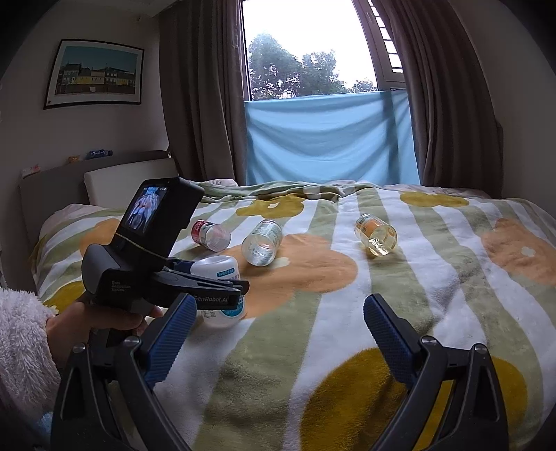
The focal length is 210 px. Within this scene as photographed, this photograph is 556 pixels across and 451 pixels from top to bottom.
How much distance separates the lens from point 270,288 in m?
0.303

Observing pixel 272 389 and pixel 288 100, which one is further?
pixel 288 100

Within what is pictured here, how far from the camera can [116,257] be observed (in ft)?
0.409

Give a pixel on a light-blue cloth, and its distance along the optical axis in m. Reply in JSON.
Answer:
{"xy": [329, 138], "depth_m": 1.153}

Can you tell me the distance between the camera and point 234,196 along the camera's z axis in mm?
929

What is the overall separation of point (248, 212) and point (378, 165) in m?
0.867

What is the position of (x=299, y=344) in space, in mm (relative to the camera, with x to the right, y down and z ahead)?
(21, 106, 189)

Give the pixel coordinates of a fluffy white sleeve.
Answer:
[21,350]

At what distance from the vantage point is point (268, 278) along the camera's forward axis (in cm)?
32.9

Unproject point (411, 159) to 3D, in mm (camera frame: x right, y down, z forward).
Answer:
(795, -446, 1034)

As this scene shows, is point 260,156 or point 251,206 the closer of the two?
point 251,206

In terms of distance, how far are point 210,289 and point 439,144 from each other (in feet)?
3.871

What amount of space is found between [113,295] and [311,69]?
1.485m

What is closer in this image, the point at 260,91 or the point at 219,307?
the point at 219,307

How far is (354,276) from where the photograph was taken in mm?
295

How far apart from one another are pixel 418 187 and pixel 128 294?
1052mm

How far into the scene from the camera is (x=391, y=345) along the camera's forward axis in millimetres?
78

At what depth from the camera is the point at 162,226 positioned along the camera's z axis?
0.453ft

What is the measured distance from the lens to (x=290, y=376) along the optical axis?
152 millimetres
